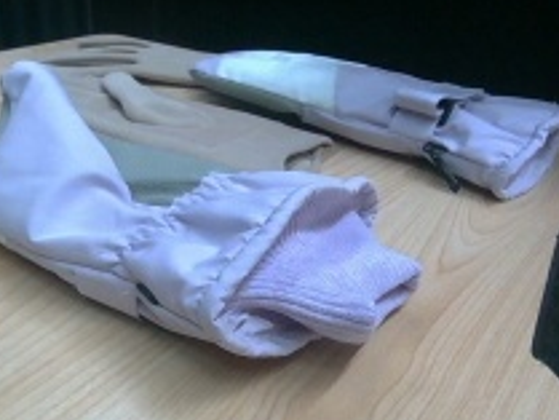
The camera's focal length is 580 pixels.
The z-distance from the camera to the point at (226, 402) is 17.6 cm.
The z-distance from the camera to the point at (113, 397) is 17.2 cm.
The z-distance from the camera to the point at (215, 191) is 21.1 cm.
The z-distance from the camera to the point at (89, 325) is 20.1 cm.
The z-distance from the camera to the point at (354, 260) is 20.0 cm.
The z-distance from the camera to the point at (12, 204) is 21.6 cm.
